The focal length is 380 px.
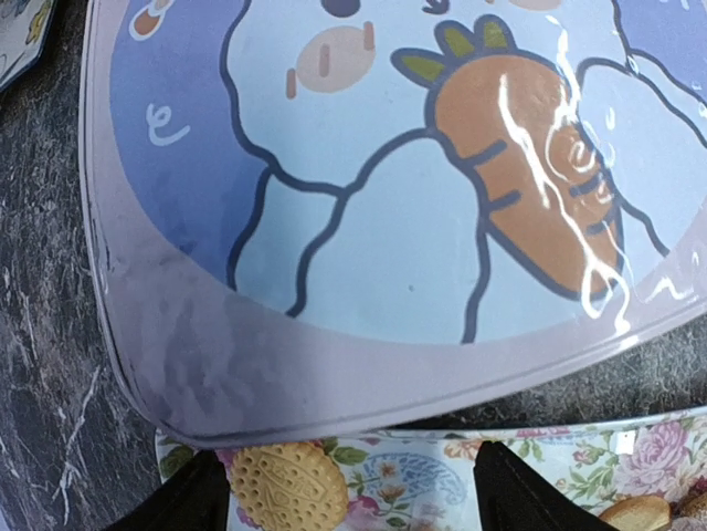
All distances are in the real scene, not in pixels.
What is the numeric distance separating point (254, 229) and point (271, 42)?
0.130ft

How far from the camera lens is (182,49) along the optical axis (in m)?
0.073

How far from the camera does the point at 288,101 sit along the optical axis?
0.067 m

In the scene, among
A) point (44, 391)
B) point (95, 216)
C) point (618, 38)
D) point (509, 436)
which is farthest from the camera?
point (44, 391)

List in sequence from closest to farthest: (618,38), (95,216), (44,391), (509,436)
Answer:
1. (618,38)
2. (95,216)
3. (509,436)
4. (44,391)

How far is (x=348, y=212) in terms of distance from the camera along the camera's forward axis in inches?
2.51

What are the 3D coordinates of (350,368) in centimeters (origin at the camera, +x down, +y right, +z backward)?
(1.7, 0.1, -6.3)

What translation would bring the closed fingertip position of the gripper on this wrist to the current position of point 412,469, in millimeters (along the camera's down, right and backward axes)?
(20, 23, -32)

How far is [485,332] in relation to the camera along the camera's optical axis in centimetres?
5.9

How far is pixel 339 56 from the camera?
65mm

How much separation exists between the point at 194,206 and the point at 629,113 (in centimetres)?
8.7

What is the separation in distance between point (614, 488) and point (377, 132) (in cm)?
15.3

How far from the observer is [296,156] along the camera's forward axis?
0.066 meters

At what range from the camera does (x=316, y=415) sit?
64 mm

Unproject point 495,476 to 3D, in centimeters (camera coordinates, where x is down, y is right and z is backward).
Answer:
(5.1, 3.7, -7.7)

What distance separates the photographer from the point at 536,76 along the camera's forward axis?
0.058 meters

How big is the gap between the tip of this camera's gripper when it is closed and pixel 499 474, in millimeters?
39

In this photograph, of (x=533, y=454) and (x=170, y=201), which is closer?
(x=170, y=201)

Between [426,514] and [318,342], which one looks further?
[426,514]

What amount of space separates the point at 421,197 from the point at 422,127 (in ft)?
0.041

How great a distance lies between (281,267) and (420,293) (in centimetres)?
2.4

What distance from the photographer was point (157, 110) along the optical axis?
0.074 meters

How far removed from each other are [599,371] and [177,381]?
0.434 ft

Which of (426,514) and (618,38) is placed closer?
(618,38)

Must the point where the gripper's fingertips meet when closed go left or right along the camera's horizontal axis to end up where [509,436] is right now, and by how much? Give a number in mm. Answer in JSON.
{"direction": "right", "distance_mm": 51}

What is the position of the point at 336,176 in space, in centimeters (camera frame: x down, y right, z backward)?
(-1.6, -0.1, -6.4)

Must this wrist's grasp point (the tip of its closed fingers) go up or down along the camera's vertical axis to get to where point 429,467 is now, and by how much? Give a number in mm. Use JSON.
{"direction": "down", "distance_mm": 19}
